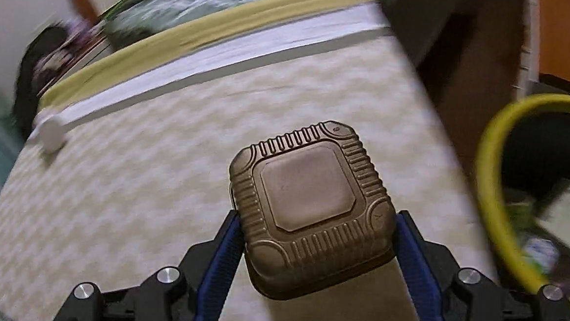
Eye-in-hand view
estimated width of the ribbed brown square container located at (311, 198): 5.8cm
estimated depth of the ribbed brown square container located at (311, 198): 11.6cm
